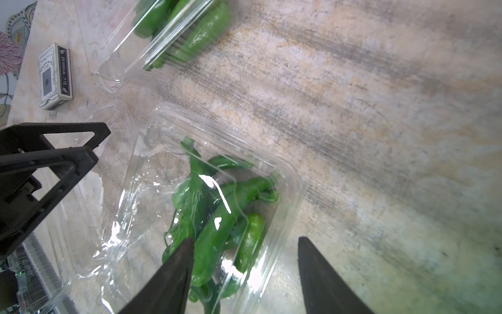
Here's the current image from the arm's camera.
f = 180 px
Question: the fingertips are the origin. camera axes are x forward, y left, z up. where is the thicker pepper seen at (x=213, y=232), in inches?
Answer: 1.5, 1.0, -0.3

